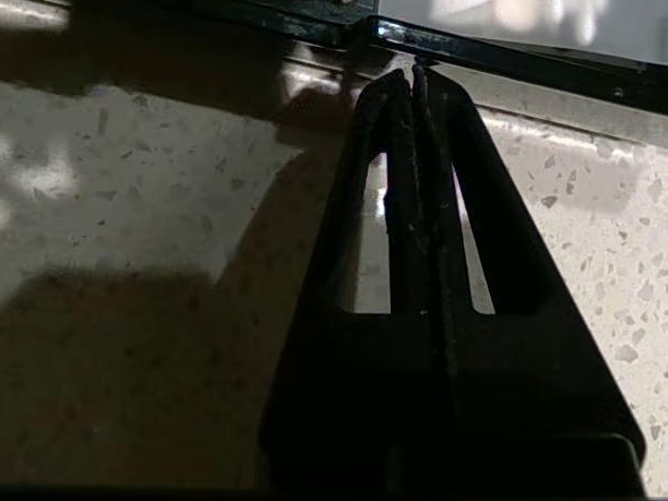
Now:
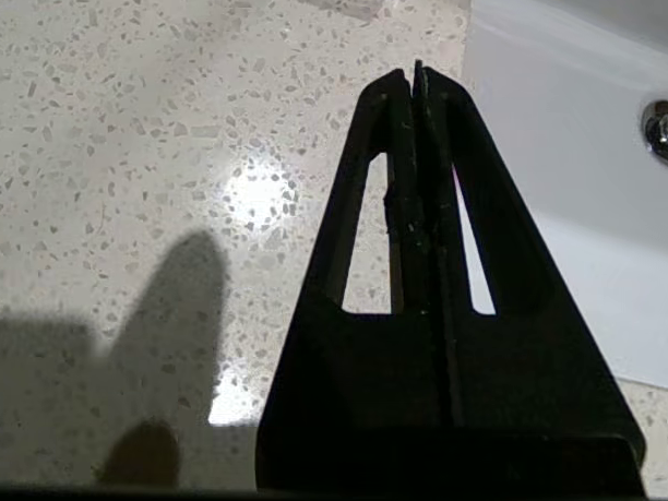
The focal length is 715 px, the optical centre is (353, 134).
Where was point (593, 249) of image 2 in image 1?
out of view
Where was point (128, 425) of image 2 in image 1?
out of view
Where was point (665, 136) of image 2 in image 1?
out of view
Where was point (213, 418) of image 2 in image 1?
out of view
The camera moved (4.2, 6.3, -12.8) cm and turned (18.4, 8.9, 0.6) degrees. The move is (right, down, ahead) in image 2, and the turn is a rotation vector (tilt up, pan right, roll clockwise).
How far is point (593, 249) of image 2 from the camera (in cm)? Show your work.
In image 1: out of view, so can't triangulate
Depth by eye ≈ 48.9 cm
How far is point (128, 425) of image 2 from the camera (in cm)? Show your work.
In image 1: out of view, so can't triangulate
Depth by eye ≈ 23.8 cm
